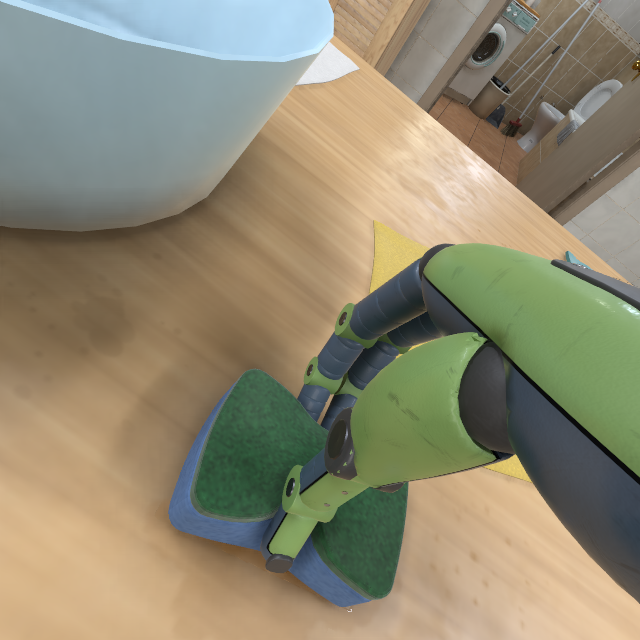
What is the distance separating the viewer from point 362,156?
0.422m

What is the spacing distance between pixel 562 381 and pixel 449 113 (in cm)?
421.6

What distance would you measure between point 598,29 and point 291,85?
5.085m

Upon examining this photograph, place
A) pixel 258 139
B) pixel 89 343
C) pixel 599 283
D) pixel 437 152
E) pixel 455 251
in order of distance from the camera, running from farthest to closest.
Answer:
pixel 437 152 → pixel 258 139 → pixel 89 343 → pixel 455 251 → pixel 599 283

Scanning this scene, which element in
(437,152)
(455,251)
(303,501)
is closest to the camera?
(455,251)

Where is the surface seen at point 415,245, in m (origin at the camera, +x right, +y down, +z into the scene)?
(0.088, -0.069, 0.373)

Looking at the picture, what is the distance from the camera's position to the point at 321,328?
10.30 inches

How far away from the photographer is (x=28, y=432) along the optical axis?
157 millimetres

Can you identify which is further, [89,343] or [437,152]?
[437,152]

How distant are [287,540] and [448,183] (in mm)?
457

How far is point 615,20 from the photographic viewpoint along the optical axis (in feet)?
12.093

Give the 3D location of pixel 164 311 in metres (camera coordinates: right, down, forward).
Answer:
(-0.082, -0.004, 0.213)

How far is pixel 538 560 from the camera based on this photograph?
0.245 metres

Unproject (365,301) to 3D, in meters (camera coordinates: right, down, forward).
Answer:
(0.018, -0.007, 0.160)

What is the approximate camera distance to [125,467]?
16.6 centimetres

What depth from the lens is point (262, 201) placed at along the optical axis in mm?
302

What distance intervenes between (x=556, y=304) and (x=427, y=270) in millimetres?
48

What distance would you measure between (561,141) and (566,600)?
12.190 feet

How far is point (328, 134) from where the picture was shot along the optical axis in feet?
1.351

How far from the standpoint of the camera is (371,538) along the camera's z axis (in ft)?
0.546

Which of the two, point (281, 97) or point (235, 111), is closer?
point (235, 111)

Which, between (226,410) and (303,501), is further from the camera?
(226,410)

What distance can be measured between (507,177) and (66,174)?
3.901m
